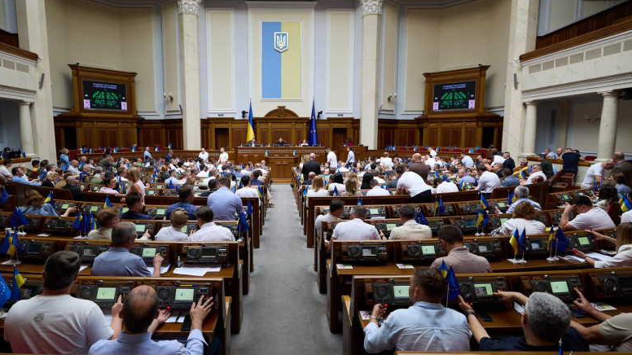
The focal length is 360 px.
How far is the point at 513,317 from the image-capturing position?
2.89 metres

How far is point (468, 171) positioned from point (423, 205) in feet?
17.8

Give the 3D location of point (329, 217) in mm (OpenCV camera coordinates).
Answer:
(172, 559, 5029)

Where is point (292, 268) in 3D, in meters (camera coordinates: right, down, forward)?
(-0.39, 1.48, 5.86)

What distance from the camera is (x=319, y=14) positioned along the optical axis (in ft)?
59.6

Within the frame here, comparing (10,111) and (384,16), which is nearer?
(10,111)

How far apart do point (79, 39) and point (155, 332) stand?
1952 cm

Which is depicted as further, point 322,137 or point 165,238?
point 322,137

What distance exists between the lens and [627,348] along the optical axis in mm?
2288

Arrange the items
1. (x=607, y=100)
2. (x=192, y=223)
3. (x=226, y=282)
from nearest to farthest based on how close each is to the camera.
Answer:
(x=226, y=282) → (x=192, y=223) → (x=607, y=100)

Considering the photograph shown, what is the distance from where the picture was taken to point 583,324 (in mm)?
2830

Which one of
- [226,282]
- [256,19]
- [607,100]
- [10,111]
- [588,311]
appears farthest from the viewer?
[256,19]

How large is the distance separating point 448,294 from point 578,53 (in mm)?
11503

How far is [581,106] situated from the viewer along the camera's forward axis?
13583mm

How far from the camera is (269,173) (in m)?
12.9

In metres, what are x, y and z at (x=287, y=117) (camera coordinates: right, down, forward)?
(-1.45, -3.01, 17.87)

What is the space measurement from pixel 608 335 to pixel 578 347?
323 millimetres

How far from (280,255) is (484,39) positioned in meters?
16.9

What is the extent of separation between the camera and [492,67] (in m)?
17.8

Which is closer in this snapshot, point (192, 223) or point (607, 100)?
point (192, 223)

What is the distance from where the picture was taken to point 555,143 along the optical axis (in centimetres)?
1456

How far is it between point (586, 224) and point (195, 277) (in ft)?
15.2

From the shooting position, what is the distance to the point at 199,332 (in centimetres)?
229
